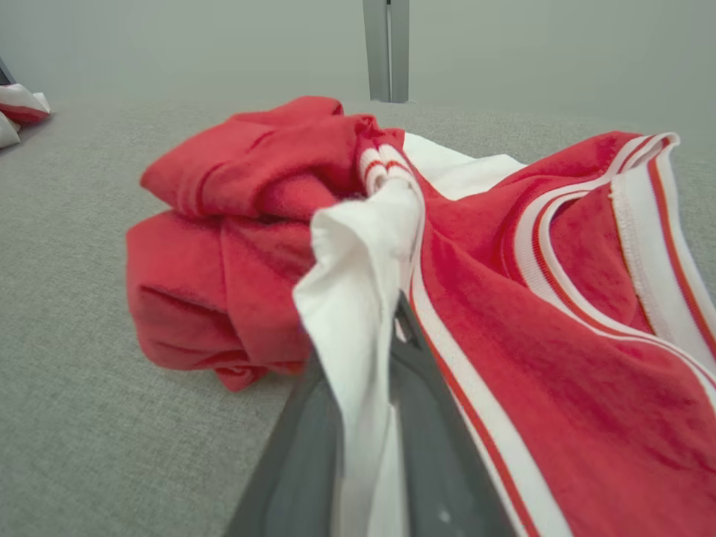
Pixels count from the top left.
1. How far is point [465, 231] located from the garment located at [535, 298]? Answer in a sentence.
The Euclidean distance from point [465, 231] to the garment located at [535, 298] measures 4.9 cm.
2. What's the z-distance of the garment located at [535, 298] from the camera? Answer in a sentence.
As far as I can tell, the garment located at [535, 298] is 13.1 cm from the camera.
3. What's the distance from my viewpoint to point [341, 183]? Tell me briefly.
Point [341, 183] appears at a camera distance of 11.6 cm.
4. Which is the more distant of point [203, 257] and point [244, 380]? Answer in a sentence.
Measured from the camera, the farther of point [203, 257] and point [244, 380] is point [244, 380].
